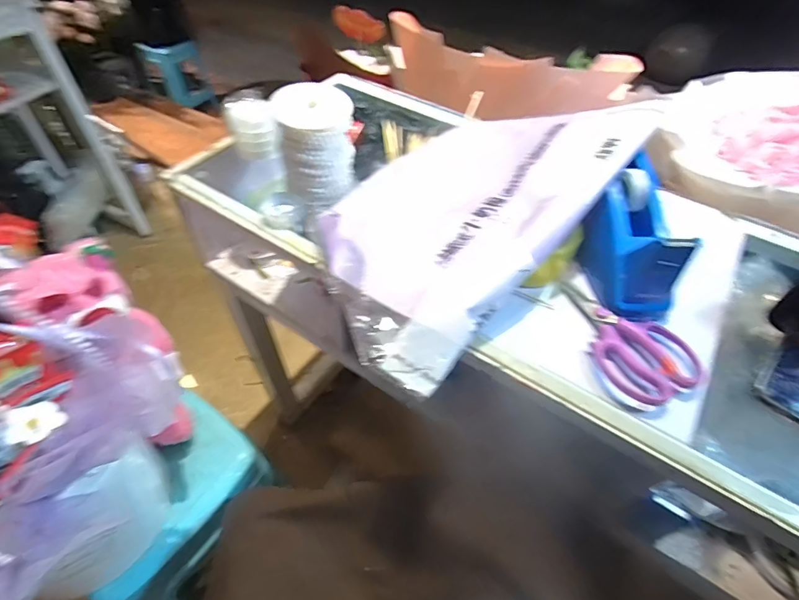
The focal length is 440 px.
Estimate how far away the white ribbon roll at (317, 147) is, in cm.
55.4
